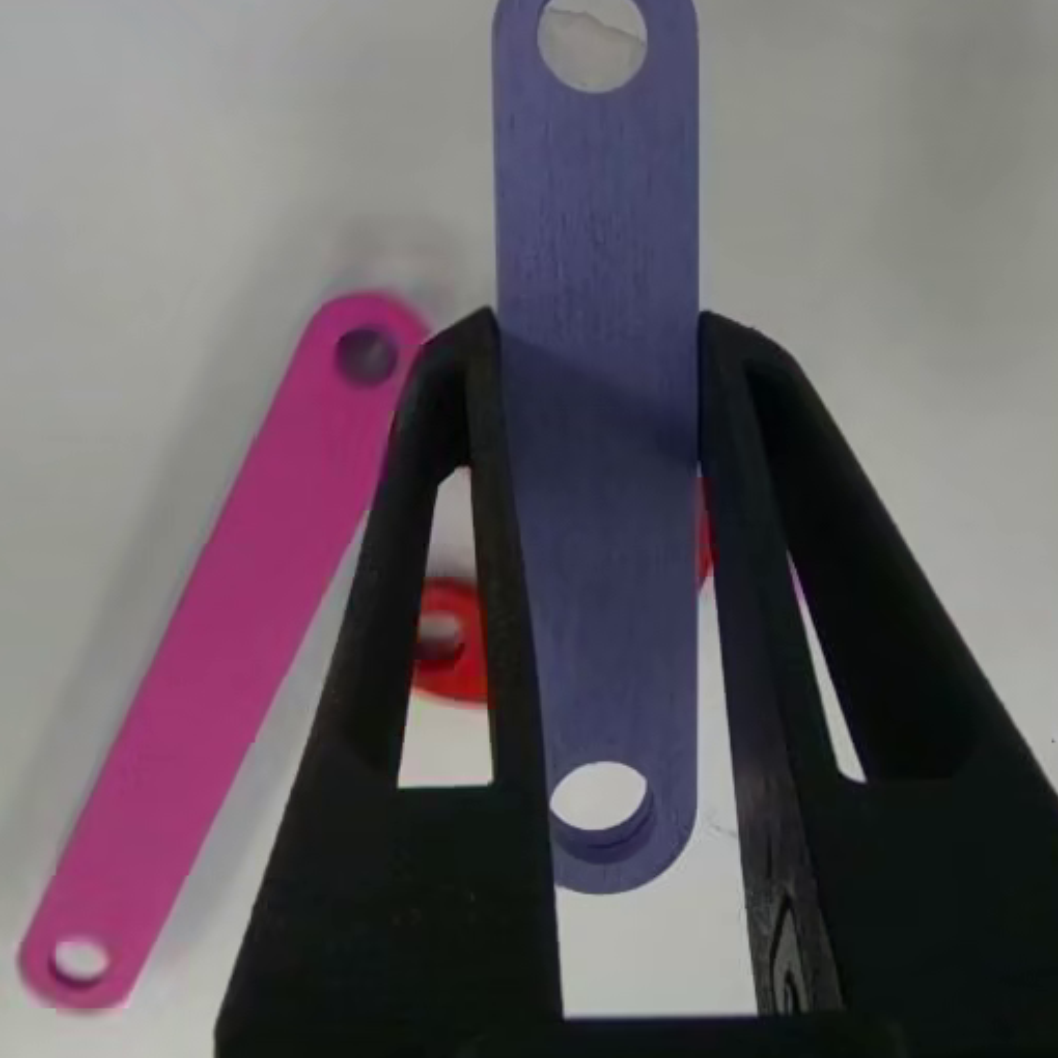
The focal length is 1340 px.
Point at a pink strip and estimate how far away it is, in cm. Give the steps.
Location: (314, 461)
Edges: (168, 625), (281, 678)
Apparent span = √((281 − 168)² + (678 − 625)²) = 125 px
Real span ≈ 1.9 cm
Depth = focal length × real span ÷ apparent span = 1340 × 1.9 ÷ 125 = 20.4 cm
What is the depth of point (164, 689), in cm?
21.1
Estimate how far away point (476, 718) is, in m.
0.23
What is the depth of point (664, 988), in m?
0.24
